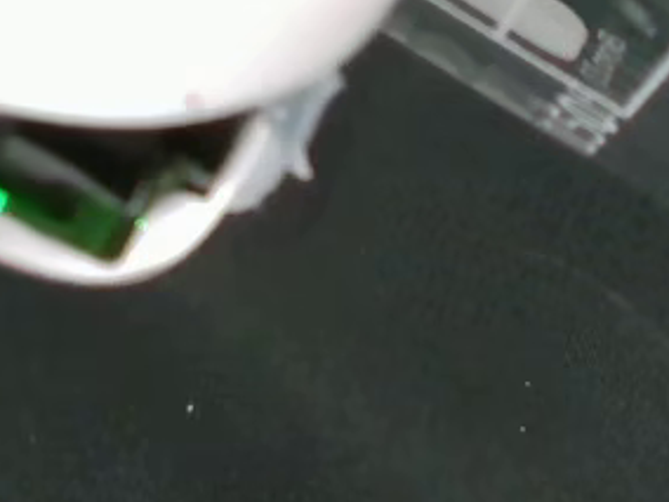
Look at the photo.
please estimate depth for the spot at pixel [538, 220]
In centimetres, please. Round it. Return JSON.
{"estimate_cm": 26}
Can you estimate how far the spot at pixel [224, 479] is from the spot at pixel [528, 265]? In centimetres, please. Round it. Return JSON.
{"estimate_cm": 7}
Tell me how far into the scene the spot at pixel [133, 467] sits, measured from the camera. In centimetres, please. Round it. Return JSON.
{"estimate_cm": 24}
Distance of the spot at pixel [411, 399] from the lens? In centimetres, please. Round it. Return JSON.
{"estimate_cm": 25}
